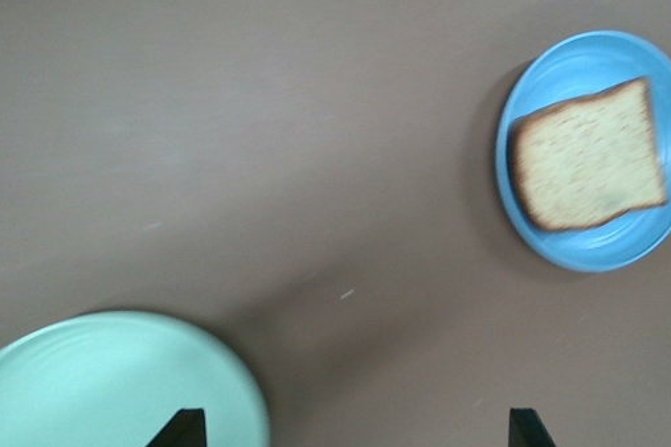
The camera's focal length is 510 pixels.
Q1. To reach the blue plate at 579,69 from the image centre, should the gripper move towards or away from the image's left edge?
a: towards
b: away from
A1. b

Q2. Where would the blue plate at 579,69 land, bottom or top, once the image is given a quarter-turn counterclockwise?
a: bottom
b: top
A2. b

